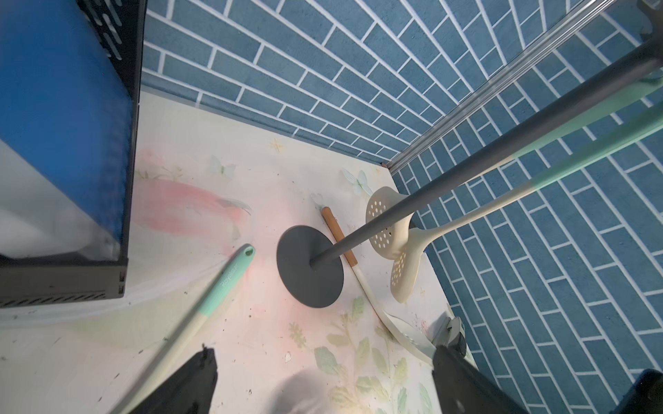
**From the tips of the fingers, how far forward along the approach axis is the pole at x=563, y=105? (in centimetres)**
Estimated 15 centimetres.

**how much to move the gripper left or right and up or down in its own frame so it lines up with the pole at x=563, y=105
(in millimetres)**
Move 196 millimetres right and 82 millimetres up.

